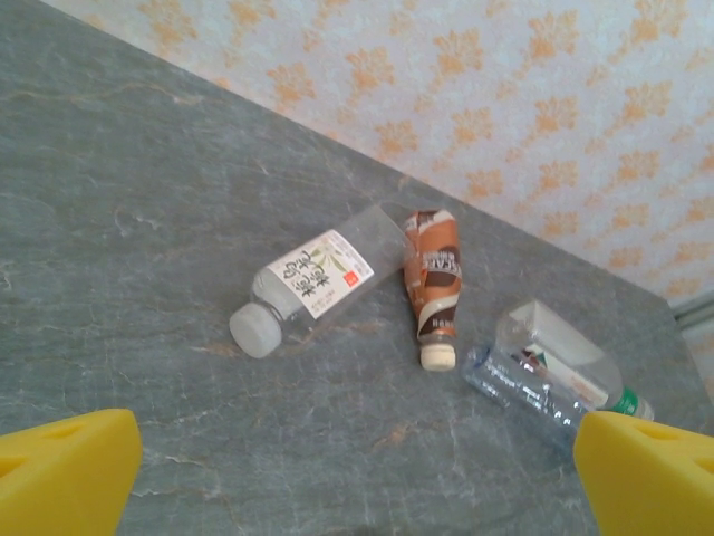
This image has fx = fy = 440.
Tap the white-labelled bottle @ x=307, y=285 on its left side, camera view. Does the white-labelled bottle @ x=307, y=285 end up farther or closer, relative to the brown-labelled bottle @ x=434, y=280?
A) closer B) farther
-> A
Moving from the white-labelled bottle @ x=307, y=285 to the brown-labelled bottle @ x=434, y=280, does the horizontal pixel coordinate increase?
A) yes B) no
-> A
